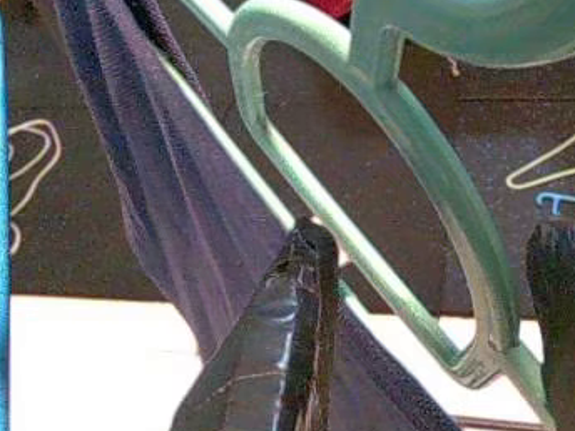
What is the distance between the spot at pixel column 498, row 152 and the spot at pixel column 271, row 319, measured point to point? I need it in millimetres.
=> Looks like 1024 millimetres.
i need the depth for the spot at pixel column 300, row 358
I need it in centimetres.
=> Maybe 7.4 centimetres.
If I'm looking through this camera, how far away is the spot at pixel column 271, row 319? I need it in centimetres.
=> Looks like 7.9 centimetres.
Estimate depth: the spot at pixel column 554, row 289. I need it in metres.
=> It's about 0.087 metres away.
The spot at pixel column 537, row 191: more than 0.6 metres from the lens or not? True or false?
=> true
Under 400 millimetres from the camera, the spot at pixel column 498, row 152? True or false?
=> false
